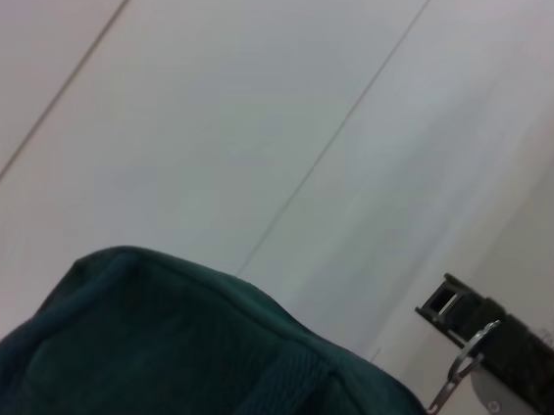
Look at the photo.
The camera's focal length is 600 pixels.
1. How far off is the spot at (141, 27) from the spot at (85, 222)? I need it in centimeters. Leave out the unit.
18.3
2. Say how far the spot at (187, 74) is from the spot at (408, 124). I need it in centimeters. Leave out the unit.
48.8
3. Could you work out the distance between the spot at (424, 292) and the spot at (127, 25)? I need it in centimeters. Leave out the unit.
118.6
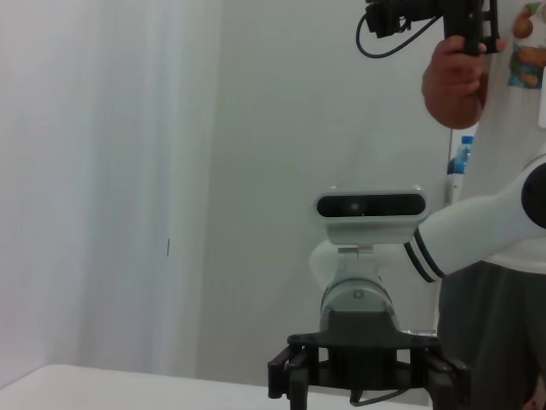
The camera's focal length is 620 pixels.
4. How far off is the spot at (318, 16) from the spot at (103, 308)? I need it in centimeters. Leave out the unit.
114.1
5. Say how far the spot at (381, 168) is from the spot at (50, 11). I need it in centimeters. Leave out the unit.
124.3
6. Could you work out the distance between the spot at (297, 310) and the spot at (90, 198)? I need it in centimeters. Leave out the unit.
98.3
